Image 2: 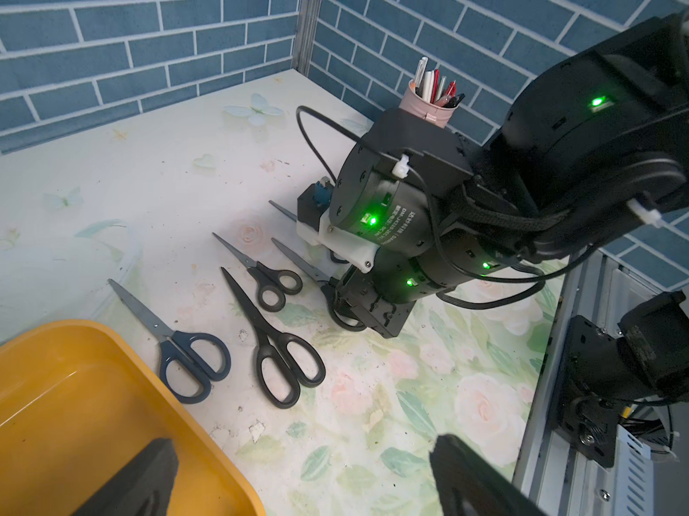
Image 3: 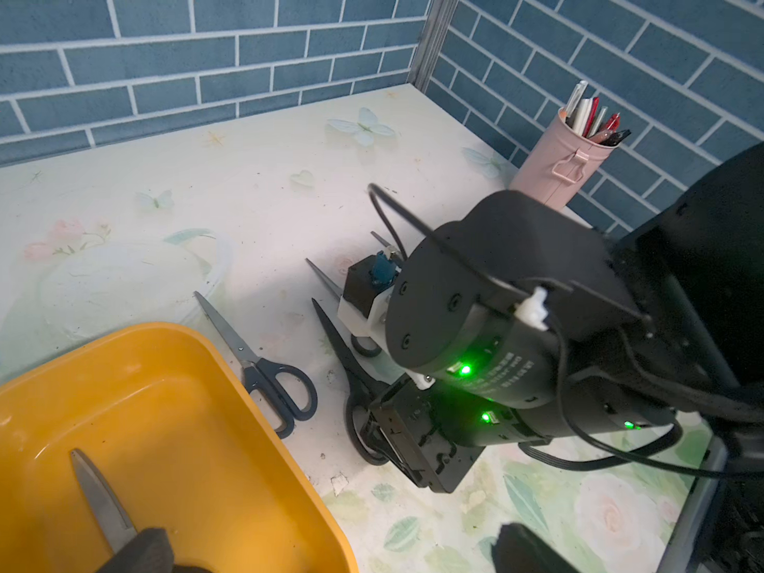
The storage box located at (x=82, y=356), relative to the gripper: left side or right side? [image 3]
Hmm, left.
